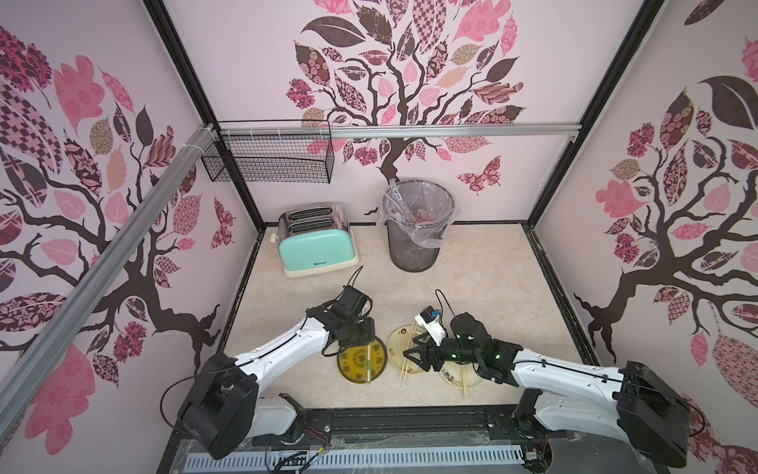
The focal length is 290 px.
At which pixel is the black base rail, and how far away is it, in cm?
(311, 427), 74.0 cm
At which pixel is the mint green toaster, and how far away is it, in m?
(314, 239), 0.942 m
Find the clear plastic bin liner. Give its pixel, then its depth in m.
(426, 209), 1.059 m
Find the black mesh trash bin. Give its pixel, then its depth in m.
(418, 213), 1.096 m
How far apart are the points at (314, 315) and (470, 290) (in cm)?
62.0
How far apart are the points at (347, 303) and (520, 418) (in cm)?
48.9
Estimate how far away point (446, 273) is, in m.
1.091
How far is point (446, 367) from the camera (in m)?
0.853
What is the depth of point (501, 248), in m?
1.160
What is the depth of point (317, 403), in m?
0.797
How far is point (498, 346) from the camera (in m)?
0.644
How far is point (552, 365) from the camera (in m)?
0.540
